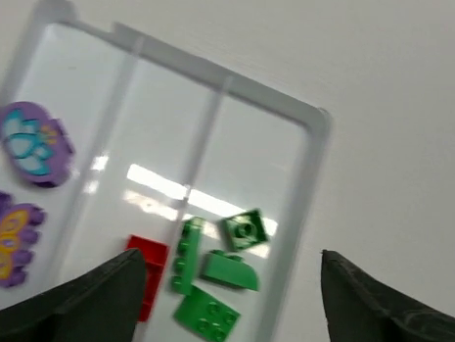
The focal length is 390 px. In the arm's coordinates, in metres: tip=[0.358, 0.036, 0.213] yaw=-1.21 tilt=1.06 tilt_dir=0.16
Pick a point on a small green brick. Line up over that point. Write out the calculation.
Small green brick: pixel (211, 319)
Where the gripper would land: (167, 264)
Gap right in the image ≈ 0.037 m
Gap up in the image ≈ -0.046 m
Image right, in the arm's axes = (cos(yaw), sin(yaw)) = (cos(-1.21), sin(-1.21)) = (0.353, -0.936)
Image up, in the arm's axes = (-sin(yaw), cos(yaw)) = (0.936, 0.353)
Move = gap right × image right + gap up × image up = 0.037 × (0.353, -0.936) + (-0.046) × (0.936, 0.353) = (-0.030, -0.051) m
Goal = tip + move = (0.358, 0.036) + (-0.030, -0.051) = (0.328, -0.015) m
Distance to move = √((-0.030)² + (-0.051)²) = 0.059 m
Lined up before the move (within 0.02 m)? 0.059 ≥ 0.02, so no
